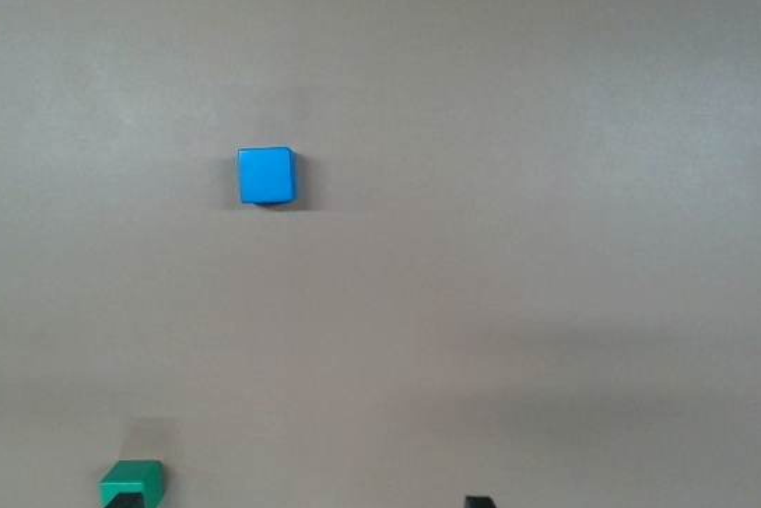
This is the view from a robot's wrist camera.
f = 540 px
<question>Let's figure out how wide the blue block at x=266, y=170 is.</question>
<answer>5.1 centimetres</answer>
<question>How far from the camera would you say the blue block at x=266, y=170 is?</question>
<answer>Approximately 50.5 centimetres.</answer>
